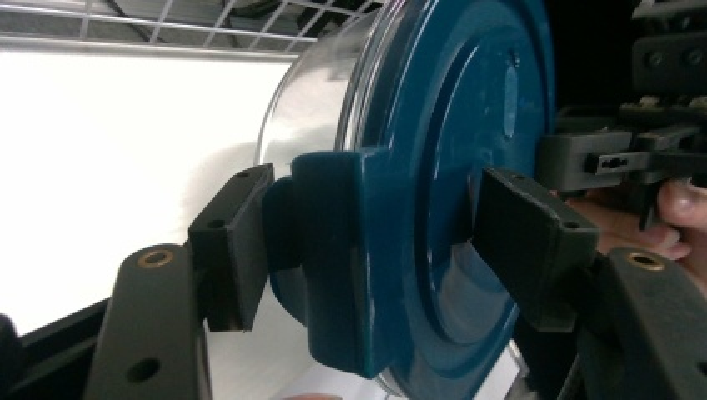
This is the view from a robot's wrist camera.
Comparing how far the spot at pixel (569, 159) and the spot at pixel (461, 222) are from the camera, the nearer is the spot at pixel (461, 222).
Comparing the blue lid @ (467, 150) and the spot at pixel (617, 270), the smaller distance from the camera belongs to the spot at pixel (617, 270).
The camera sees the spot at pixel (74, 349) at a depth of 62 mm.
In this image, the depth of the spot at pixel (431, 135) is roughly 90 mm.
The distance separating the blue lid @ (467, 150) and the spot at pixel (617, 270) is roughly 49 mm.
